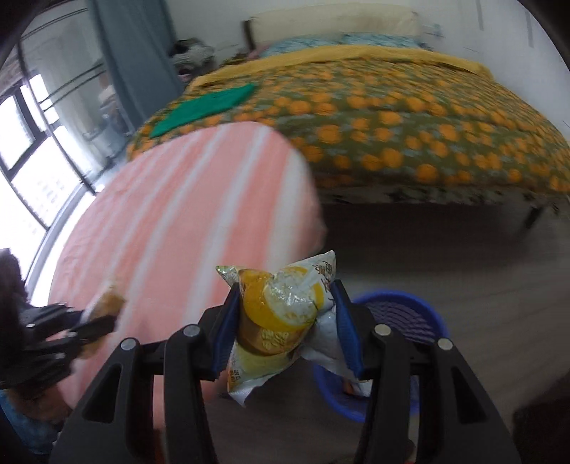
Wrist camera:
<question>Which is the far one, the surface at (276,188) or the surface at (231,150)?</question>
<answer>the surface at (231,150)</answer>
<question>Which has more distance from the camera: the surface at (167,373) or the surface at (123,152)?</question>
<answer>the surface at (123,152)</answer>
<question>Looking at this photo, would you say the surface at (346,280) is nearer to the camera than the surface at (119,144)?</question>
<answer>yes</answer>
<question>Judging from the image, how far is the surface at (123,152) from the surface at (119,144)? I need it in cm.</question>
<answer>roughly 49.7 cm</answer>
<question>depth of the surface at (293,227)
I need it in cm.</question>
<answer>roughly 23.7 cm</answer>
